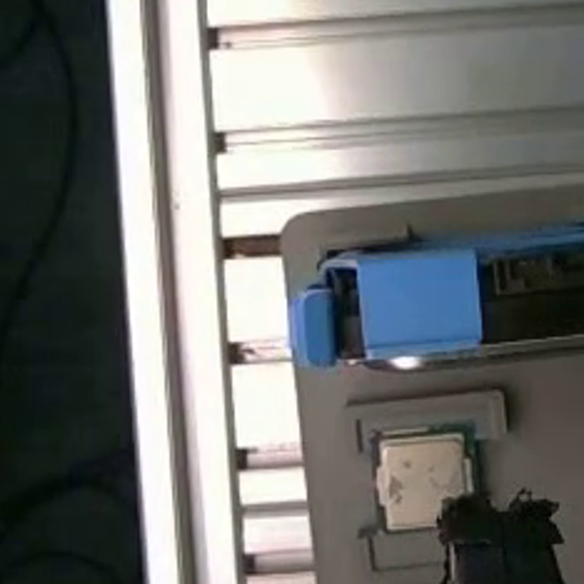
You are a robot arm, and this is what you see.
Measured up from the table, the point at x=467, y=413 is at 0.017 meters.
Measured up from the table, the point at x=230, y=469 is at 0.000 meters.
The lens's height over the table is 0.373 meters.
